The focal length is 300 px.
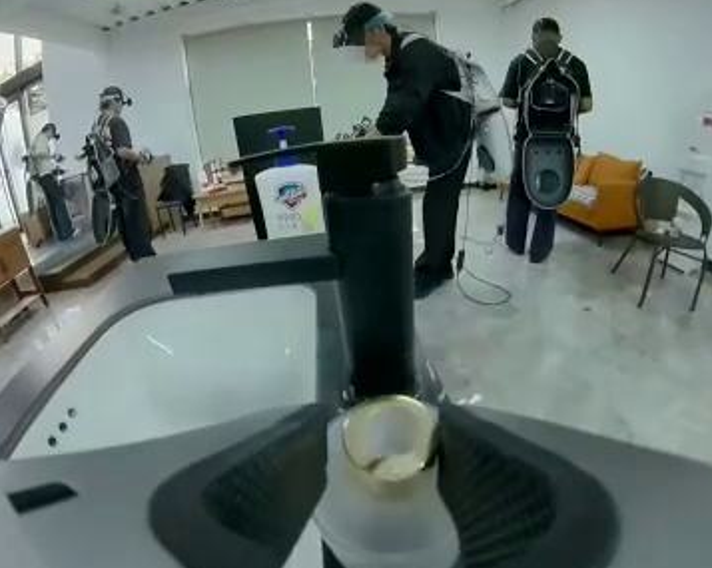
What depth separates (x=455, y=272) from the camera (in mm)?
1917

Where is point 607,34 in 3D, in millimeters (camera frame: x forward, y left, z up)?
(1675, -2294, 2281)

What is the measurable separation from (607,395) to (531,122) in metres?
1.505

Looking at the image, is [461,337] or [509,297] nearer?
[461,337]

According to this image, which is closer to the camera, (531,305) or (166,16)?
(531,305)

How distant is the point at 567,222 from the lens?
245.5 centimetres

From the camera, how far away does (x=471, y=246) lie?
225.1 cm

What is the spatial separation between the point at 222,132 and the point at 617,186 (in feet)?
14.747

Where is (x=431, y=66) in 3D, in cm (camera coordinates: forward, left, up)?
(109.3, -32.0, 94.9)

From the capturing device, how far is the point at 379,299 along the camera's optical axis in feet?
0.569

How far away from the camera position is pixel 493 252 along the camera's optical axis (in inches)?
83.15

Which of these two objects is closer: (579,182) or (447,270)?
(447,270)

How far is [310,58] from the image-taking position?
3.284m

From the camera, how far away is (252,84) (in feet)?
11.098

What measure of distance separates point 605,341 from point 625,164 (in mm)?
1882

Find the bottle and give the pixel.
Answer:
(387, 529)

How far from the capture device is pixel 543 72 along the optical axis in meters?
1.265

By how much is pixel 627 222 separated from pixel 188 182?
4665mm
